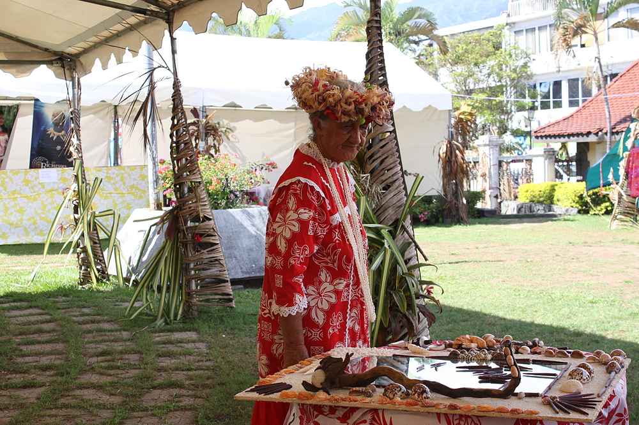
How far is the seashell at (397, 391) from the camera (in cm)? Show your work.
Edges: (382, 394), (410, 392)
Physical size: about 7.4 cm
Size in pixels = sqrt((410 - 382)^2 + (394 - 392)^2) = 28 px
Focal length: about 580 px
Distance from the camera = focal length * physical size / size in pixels = 580 * 7.4 / 28 = 153.3 cm
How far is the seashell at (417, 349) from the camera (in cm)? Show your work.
Edges: (406, 346), (430, 354)
Physical size: about 8.6 cm
Size in pixels = sqrt((430 - 406)^2 + (354 - 346)^2) = 25 px
Distance from the camera = focal length * physical size / size in pixels = 580 * 8.6 / 25 = 199.5 cm
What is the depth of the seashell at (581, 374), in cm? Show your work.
Edges: (569, 371), (591, 379)
Physical size: about 6.4 cm
Size in pixels = sqrt((591 - 569)^2 + (379 - 371)^2) = 23 px
Distance from the camera = focal length * physical size / size in pixels = 580 * 6.4 / 23 = 161.4 cm
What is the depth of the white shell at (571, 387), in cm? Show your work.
Edges: (559, 387), (583, 385)
Physical size: about 6.3 cm
Size in pixels = sqrt((583 - 559)^2 + (387 - 385)^2) = 24 px
Distance from the camera = focal length * physical size / size in pixels = 580 * 6.3 / 24 = 152.2 cm
